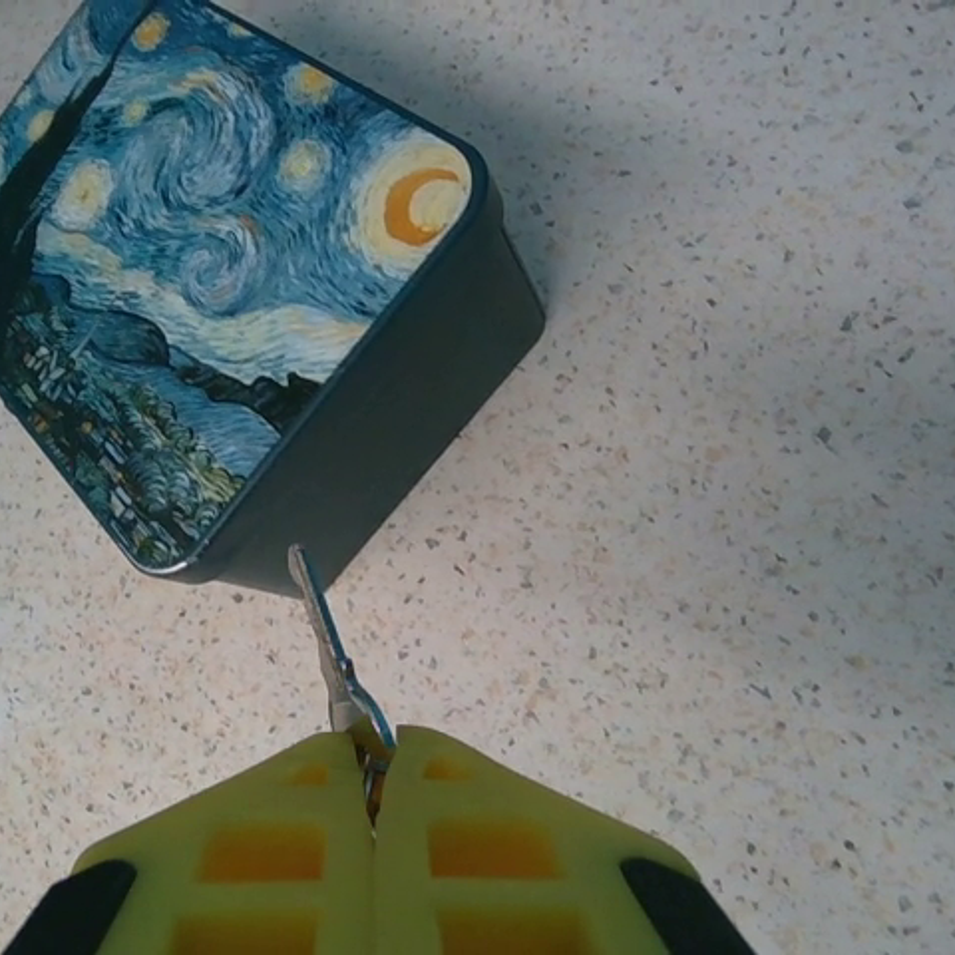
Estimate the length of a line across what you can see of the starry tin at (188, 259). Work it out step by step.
Actual size: about 18.4 cm
Edge pixels: (9, 107), (431, 464)
Size in pixels = sqrt((431 - 9)^2 + (464 - 107)^2) = 553 px
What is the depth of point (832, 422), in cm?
20.2
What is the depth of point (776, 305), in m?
0.214
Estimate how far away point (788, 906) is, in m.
0.181
